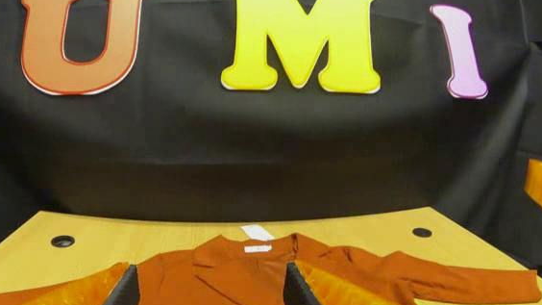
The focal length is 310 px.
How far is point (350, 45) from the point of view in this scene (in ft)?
2.055

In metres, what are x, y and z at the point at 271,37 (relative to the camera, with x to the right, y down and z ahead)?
(0.008, -0.268, 0.594)

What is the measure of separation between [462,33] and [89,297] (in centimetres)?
94.7

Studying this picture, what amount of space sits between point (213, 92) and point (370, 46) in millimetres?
372

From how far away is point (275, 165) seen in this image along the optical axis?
25.86 inches

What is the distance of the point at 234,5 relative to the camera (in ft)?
1.888

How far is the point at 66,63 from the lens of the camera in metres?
0.515

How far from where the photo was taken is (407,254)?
54.5 centimetres

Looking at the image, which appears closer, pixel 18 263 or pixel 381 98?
pixel 18 263

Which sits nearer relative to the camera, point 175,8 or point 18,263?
point 18,263

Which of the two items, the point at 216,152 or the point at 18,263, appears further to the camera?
the point at 216,152

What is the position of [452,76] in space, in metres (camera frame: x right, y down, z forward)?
(0.479, -0.210, 0.678)

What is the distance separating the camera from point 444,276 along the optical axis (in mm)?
464

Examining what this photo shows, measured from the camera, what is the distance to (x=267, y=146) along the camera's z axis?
63.9 centimetres

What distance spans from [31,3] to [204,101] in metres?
0.519

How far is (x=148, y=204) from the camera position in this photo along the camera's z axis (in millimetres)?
650

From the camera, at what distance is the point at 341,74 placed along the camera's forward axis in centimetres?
62.6

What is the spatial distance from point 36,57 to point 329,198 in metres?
0.765

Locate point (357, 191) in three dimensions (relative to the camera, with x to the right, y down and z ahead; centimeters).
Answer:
(21.1, 10.8, 71.7)

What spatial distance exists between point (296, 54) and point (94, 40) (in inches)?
16.87

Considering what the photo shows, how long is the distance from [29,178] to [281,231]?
2.069 feet
